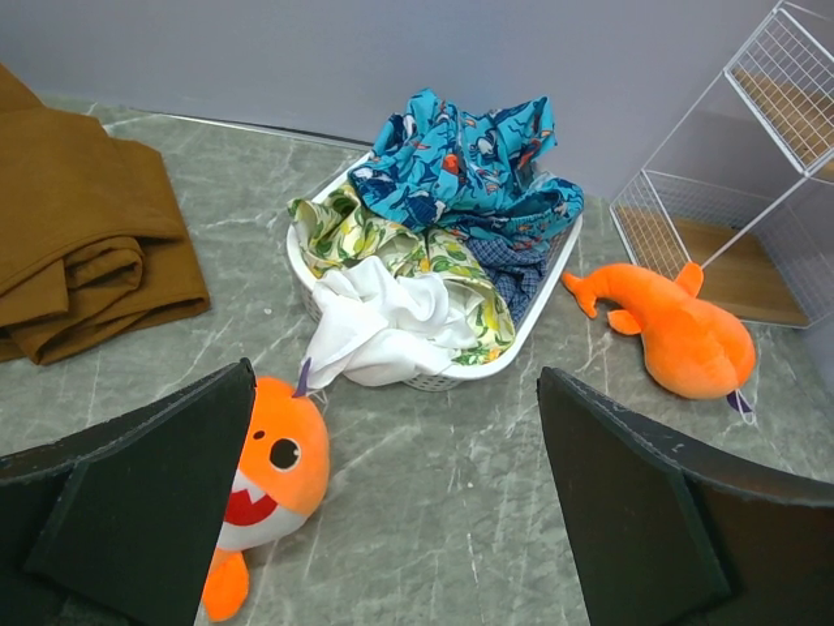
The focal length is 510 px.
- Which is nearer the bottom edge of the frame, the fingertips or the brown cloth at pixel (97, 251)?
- The fingertips.
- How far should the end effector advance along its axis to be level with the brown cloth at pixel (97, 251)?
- Around 216 mm.
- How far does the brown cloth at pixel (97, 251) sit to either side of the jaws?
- Left 255 mm.
